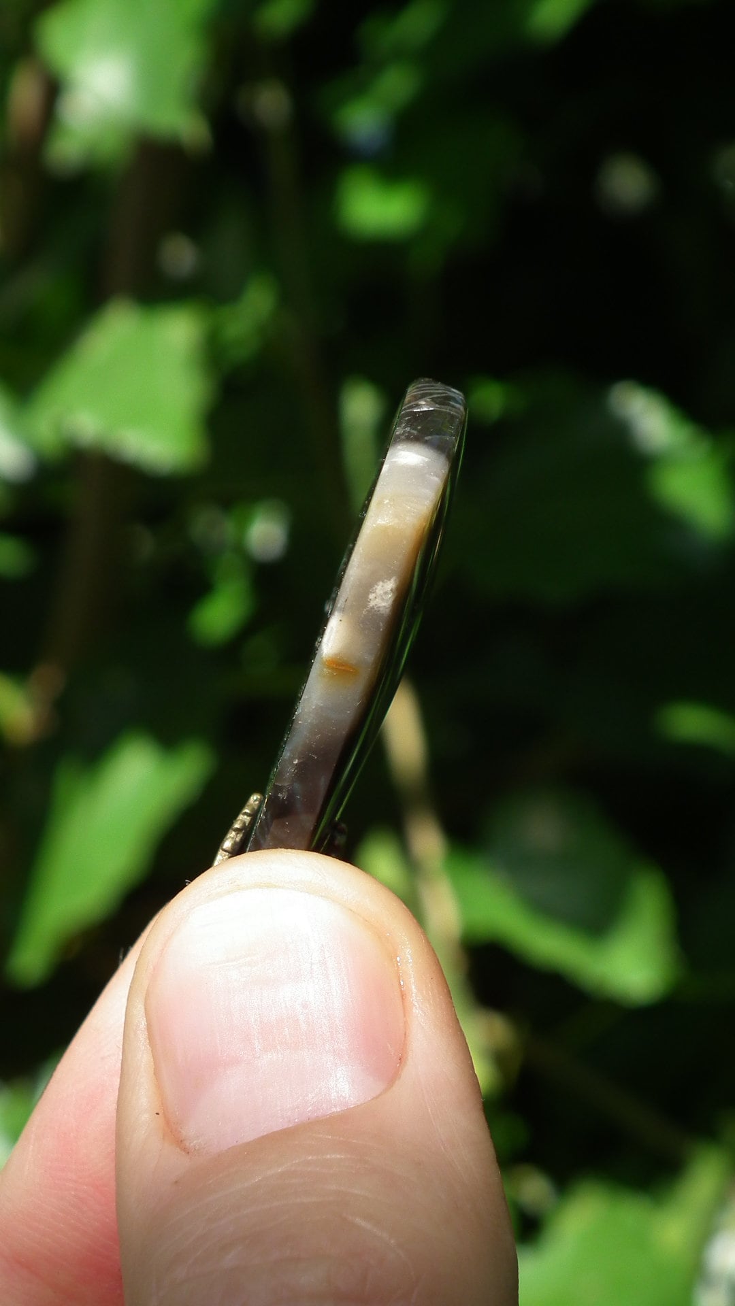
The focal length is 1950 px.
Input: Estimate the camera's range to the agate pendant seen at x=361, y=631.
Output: It's roughly 11 cm from the lens.
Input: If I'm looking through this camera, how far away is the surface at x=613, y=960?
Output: It's roughly 15 cm from the lens.
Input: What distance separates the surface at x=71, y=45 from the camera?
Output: 16 cm.
